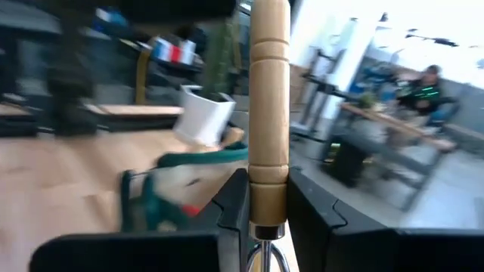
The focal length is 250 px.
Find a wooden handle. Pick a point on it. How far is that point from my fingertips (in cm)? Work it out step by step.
Where the fingertips would meet: pixel (270, 177), depth: about 10.9 cm
Wooden handle: pixel (269, 13), depth: about 9.8 cm
Ahead = object depth - fingertip depth = 9.8 - 10.9 = -1.1 cm
Right of the fingertips: about -0.1 cm
Down from the fingertips: about -6.8 cm
Straight-line distance = sqrt(ahead^2 + right^2 + down^2) = sqrt((-1.1)^2 + (-0.1)^2 + (-6.8)^2) = 6.9 cm
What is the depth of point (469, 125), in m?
3.888
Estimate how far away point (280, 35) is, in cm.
9.9
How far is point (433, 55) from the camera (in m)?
3.865
